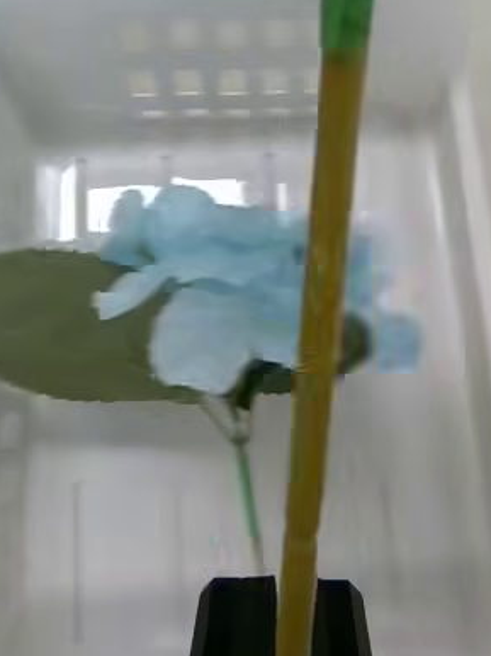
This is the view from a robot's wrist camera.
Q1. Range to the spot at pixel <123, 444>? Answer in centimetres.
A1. 35.6 centimeters.

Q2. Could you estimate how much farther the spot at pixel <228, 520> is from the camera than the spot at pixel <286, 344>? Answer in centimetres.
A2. 9.8 centimeters.

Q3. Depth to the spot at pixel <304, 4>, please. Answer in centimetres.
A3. 31.0 centimeters.

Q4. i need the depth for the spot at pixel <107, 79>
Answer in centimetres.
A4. 35.2 centimeters.

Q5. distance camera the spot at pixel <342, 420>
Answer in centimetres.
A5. 36.3 centimeters.

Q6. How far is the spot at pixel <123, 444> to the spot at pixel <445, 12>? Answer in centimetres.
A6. 27.7 centimeters.

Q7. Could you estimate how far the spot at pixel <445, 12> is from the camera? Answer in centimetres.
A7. 31.9 centimeters.

